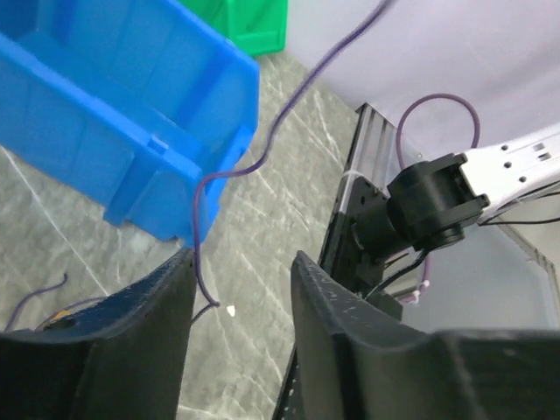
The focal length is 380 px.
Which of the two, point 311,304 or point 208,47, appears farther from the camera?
point 208,47

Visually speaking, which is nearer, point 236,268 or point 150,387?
point 150,387

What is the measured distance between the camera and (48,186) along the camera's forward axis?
0.953 ft

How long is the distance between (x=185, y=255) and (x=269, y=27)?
0.476 meters

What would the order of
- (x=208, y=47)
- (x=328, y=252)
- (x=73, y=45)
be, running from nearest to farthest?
(x=208, y=47) → (x=73, y=45) → (x=328, y=252)

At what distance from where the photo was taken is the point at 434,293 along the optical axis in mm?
539

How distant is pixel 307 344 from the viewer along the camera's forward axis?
0.104 meters

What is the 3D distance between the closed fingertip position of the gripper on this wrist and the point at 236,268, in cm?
22.0

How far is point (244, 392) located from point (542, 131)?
14.15 inches

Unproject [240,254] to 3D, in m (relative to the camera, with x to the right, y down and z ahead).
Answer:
(-0.040, 0.044, 0.373)

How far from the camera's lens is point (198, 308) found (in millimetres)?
321

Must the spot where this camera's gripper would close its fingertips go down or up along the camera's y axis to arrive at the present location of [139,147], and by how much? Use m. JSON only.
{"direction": "up", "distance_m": 0.057}

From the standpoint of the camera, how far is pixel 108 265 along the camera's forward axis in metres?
0.292

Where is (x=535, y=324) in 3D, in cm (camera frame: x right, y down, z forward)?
(45.1, 20.2, 68.7)

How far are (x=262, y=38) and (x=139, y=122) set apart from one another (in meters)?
0.224

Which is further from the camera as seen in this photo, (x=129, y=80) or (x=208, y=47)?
(x=129, y=80)

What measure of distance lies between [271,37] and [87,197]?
0.337m

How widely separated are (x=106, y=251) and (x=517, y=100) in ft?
2.041

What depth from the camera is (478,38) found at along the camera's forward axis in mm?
554

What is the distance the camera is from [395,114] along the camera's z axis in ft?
2.221

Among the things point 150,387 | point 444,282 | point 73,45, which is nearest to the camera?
point 150,387

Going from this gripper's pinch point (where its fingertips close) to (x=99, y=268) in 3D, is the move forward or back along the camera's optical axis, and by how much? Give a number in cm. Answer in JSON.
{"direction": "forward", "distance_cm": 13.8}

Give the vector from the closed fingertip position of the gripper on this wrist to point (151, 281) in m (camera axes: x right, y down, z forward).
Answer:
(-0.022, 0.002, -0.044)

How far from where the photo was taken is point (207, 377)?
0.984 ft

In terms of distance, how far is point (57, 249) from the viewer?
274 mm

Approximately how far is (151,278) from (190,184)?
0.468 feet

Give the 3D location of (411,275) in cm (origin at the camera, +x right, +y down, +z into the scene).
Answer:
(17.8, 8.8, 52.1)
